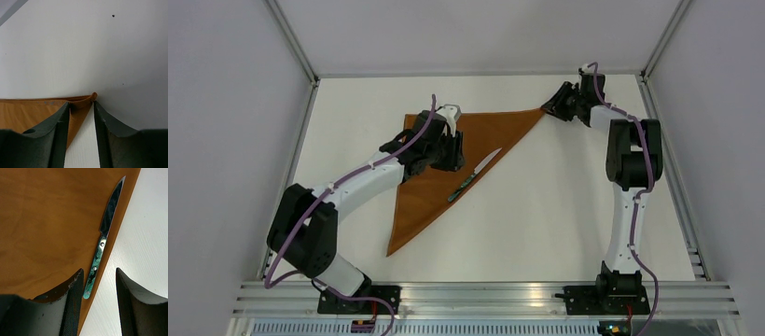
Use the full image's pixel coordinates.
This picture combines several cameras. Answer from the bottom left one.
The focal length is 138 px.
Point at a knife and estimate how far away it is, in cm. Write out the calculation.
Position in the image: (103, 234)
Endpoints: (84, 298), (118, 182)
Size in pixels = sqrt((118 - 84)^2 + (298 - 182)^2) = 121 px
Real size: about 22.0 cm
Depth = focal length * real size / size in pixels = 138 * 22.0 / 121 = 25.1 cm
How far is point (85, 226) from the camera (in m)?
0.243
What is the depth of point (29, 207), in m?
0.218
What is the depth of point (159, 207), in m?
0.278
